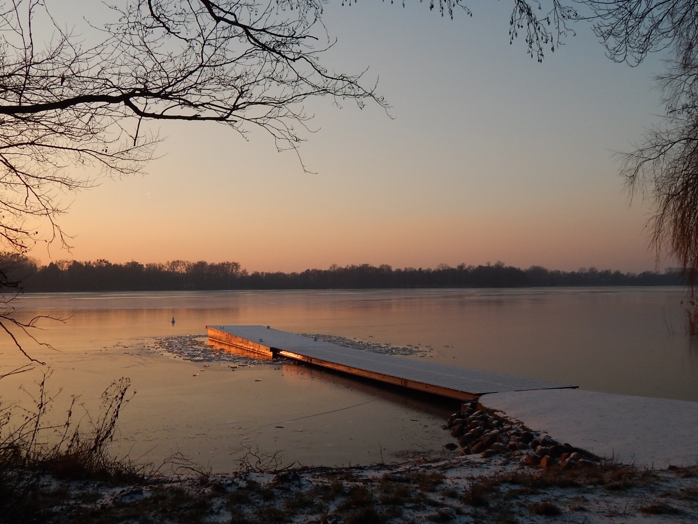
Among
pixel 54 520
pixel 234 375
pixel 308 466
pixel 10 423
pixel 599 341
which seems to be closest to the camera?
pixel 54 520

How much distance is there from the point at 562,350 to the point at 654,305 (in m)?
27.7

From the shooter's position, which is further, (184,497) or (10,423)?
(10,423)

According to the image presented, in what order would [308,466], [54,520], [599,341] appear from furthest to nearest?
[599,341], [308,466], [54,520]

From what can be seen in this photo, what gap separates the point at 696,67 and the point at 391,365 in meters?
9.33

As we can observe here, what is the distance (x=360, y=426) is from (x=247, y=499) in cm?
470

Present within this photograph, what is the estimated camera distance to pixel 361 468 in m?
5.95

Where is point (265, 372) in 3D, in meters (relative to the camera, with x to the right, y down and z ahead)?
(-2.03, 2.67, 13.71)

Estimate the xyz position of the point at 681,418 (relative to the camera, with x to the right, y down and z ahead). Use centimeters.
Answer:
(440, 207, 754)

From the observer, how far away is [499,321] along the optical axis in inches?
1076

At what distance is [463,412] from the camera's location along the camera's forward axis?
9134 mm

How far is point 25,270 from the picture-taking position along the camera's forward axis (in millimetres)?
4023

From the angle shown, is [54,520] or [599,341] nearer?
[54,520]

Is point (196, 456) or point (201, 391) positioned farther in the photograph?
point (201, 391)

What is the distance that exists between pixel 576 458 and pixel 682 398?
629cm

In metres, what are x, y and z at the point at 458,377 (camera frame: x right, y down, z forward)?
(2.20, 2.34, 11.49)

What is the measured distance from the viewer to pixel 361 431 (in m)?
8.32

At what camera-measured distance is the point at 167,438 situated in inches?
301

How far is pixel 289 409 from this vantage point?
958 centimetres

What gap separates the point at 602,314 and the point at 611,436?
27.4 m

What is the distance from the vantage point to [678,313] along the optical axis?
31.6 m

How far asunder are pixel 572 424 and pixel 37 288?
253 feet

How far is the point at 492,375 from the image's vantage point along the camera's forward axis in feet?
38.9
